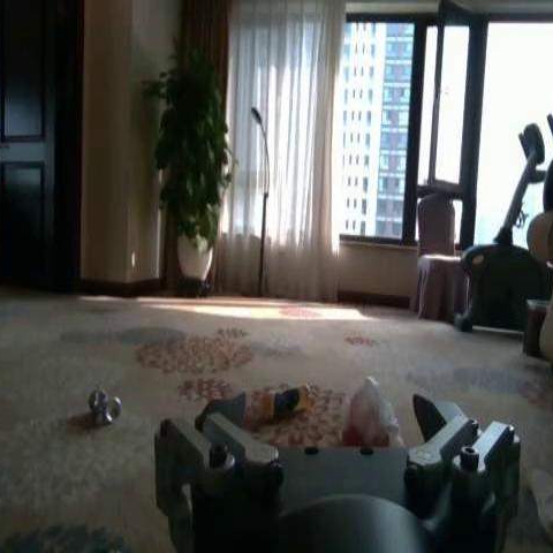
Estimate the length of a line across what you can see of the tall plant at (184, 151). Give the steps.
Real size ≈ 62.2 cm
Endpoints: (156, 156), (227, 146)
Size in pixels = √((227 - 156)² + (156 - 146)²) = 72 px
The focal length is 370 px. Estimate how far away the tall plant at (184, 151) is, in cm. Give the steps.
Depth = focal length · real size / size in pixels = 370 · 62.2 / 72 = 319.6 cm
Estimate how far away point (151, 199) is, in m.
3.417
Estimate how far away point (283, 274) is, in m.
3.854
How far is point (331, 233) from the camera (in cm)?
381.4
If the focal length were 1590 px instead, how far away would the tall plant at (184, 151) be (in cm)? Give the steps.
Depth = focal length · real size / size in pixels = 1590 · 62.2 / 72 = 1373.6 cm
